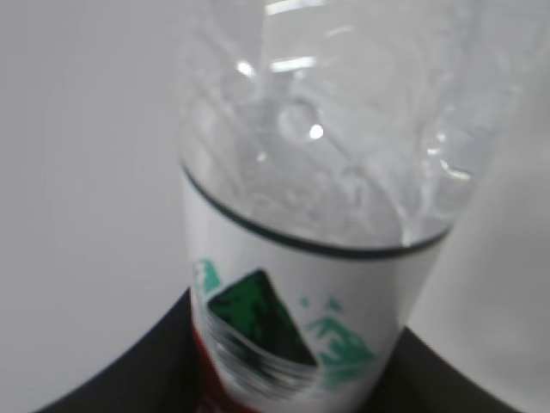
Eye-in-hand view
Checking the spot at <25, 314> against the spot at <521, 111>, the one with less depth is the spot at <521, 111>.
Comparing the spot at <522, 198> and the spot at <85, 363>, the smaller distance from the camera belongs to the spot at <522, 198>.
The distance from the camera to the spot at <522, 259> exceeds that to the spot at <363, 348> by 14.4 centimetres.
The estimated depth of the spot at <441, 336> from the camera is 31.6 centimetres.
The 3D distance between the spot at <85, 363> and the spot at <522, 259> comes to 28.3 centimetres.
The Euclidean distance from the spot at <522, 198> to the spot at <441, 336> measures 12.9 centimetres.
